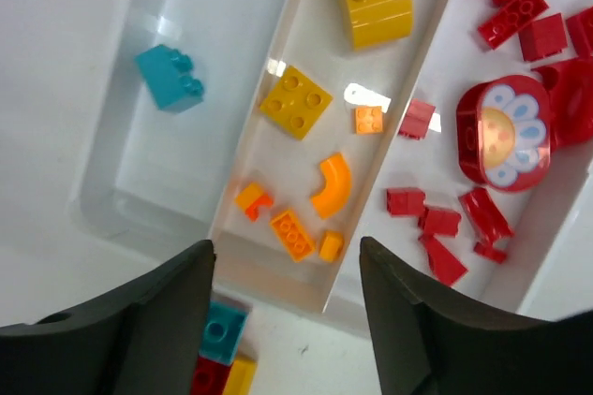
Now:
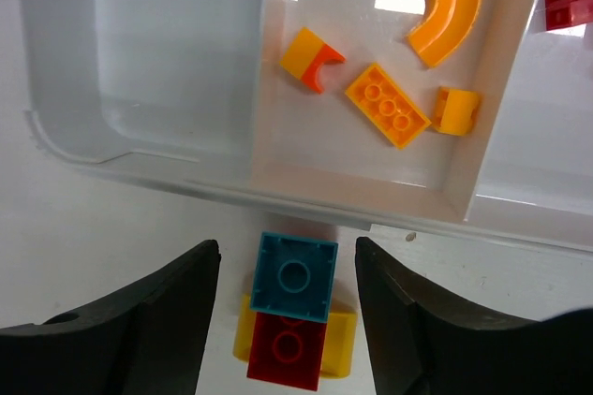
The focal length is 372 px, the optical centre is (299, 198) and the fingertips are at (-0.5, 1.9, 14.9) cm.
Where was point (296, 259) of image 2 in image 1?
[218, 321]
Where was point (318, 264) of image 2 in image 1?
[232, 326]
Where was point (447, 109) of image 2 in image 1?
[324, 244]
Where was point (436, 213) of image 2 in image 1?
[308, 306]
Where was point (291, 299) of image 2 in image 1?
[210, 347]
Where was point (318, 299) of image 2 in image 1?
[228, 349]
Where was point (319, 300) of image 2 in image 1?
[228, 350]
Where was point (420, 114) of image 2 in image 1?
[309, 244]
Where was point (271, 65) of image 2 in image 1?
[230, 198]
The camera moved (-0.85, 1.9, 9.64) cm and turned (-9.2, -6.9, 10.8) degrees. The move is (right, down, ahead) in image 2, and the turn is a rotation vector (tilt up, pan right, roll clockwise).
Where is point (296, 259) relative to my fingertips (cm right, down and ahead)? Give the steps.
Same point in image 1: (218, 321)
Lens distortion: small
With the camera's turn undone = (218, 321) rotated by (9.2, 6.9, -10.8) degrees = (284, 265)
Parallax in x = 284 - 296 = -12 px
Pixels from centre = 284 - 299 = -15 px
Depth = (focal length · move right - pixels from centre · move ahead) / parallax = (372 · (-0.85) - (-15) · 9.64) / (-12) = (-316.2 - (-144.6)) / (-12) = -171.6 / (-12) = 14.3 cm
Right of the camera = (x - centre x) · depth / focal length = (296 - 299) · 14.3 / 372 = -0.1 cm
Down from the camera = (y - centre y) · depth / focal length = (259 - 198) · 14.3 / 372 = 2.3 cm
From the fingertips = (right, down, depth) - fingertips = (-0.1, 2.3, 14.3) - (-0.5, 1.9, 14.9) = (0.4, 0.4, -0.6) cm
Between the fingers? yes
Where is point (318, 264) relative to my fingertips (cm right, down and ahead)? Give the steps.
Same point in image 1: (232, 326)
Lens distortion: small
With the camera's turn undone = (232, 326) rotated by (9.2, 6.9, -10.8) degrees = (297, 267)
Parallax in x = 297 - 318 = -21 px
Pixels from centre = 297 - 299 = -2 px
Depth = (focal length · move right - pixels from centre · move ahead) / parallax = (372 · (-0.85) - (-2) · 9.64) / (-21) = (-316.2 - (-19.28)) / (-21) = -296.92 / (-21) = 14.1 cm
Right of the camera = (x - centre x) · depth / focal length = (318 - 299) · 14.1 / 372 = 0.7 cm
Down from the camera = (y - centre y) · depth / focal length = (264 - 198) · 14.1 / 372 = 2.5 cm
From the fingertips = (right, down, depth) - fingertips = (0.7, 2.5, 14.1) - (-0.5, 1.9, 14.9) = (1.2, 0.6, -0.8) cm
Between the fingers? yes
